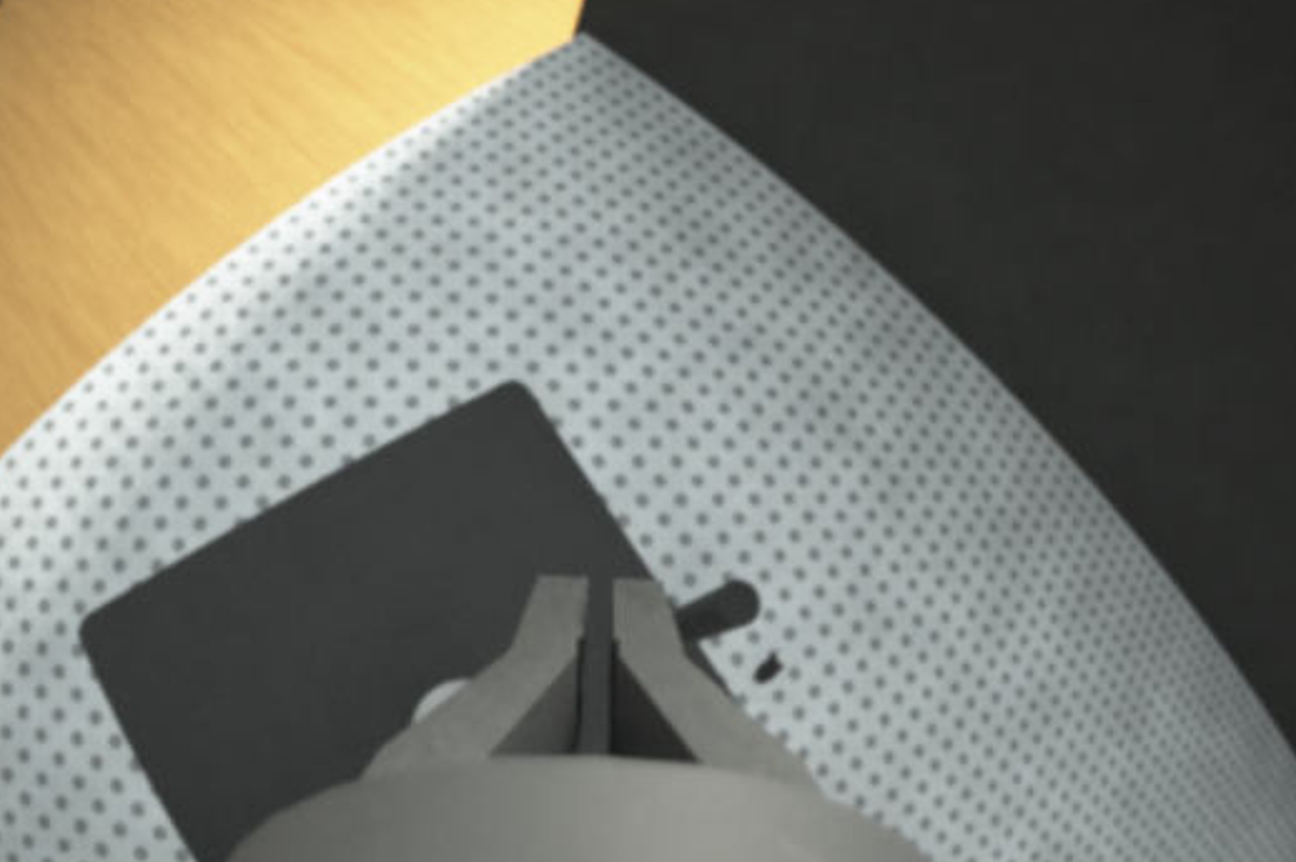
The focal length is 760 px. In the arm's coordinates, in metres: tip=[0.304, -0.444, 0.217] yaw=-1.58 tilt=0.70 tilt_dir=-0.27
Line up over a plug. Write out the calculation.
Plug: pixel (770, 667)
Spot straight below the gripper: (492, 691)
Gap right in the image: about 0.183 m
Gap up in the image: about 0.028 m
Image right, in the arm's axes = (cos(yaw), sin(yaw)) = (cos(-1.58), sin(-1.58)) = (-0.009, -1.000)
Image up, in the arm's axes = (-sin(yaw), cos(yaw)) = (1.000, -0.009)
Move = gap right * image right + gap up * image up = 0.183 * (-0.009, -1.000) + 0.028 * (1.000, -0.009) = (0.026, -0.183) m
New position = tip + move = (0.304, -0.444) + (0.026, -0.183) = (0.330, -0.627) m
Distance to move = sqrt(0.026^2 + (-0.183)^2) = 0.185 m
Lined up before the move (within 0.02 m)? 0.185 >= 0.02, so no
